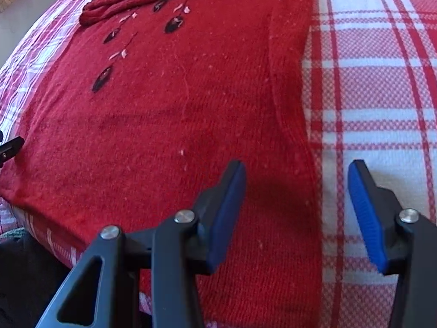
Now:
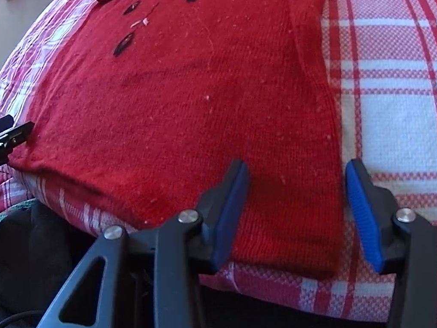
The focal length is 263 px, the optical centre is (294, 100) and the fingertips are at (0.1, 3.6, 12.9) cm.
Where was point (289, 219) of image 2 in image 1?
[267, 284]
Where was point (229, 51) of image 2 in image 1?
[204, 98]
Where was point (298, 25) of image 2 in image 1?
[275, 73]
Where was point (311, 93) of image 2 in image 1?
[289, 152]
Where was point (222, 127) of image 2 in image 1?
[197, 186]
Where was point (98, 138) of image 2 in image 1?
[79, 182]
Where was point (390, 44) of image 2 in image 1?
[377, 89]
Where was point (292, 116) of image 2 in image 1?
[269, 177]
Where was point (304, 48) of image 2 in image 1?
[281, 100]
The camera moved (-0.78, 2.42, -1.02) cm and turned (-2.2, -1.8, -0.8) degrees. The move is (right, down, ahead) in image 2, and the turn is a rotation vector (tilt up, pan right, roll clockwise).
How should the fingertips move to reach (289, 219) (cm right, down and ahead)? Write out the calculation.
Same point in image 1: (267, 284)
Lens distortion: too large to triangulate
Depth ≈ 10.7 cm
Right of the camera ≈ -0.2 cm
Down from the camera ≈ 5.2 cm
Offset = (right, down, depth) - fingertips = (-0.2, 5.2, 10.7) - (0.1, 3.6, 12.9) = (-0.3, 1.6, -2.2) cm
Would the fingertips close on that exact spot? maybe
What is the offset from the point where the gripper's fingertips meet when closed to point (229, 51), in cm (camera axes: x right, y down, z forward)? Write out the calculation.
Same point in image 1: (204, 98)
Lens distortion: small
Without the rotation = (204, 98) rotated by (2.2, 1.8, 0.8) degrees = (213, 87)
Shift in y = 87 - 51 = 36 px
Pixels from centre = 87 - 100 = -13 px
Depth = (focal length * move down - pixels from centre * move ahead) / shift = (263 * 2.42 - (-13) * (-1.02)) / 36 = (636.46 - 13.26) / 36 = 623.2 / 36 = 17.3 cm
Right of the camera = (x - centre x) * depth / focal length = (229 - 294) * 17.3 / 263 = -4.3 cm
Down from the camera = (y - centre y) * depth / focal length = (51 - 100) * 17.3 / 263 = -3.2 cm
Offset = (right, down, depth) - fingertips = (-4.3, -3.2, 17.3) - (0.1, 3.6, 12.9) = (-4.4, -6.8, 4.4) cm
Would the fingertips close on that exact spot? no
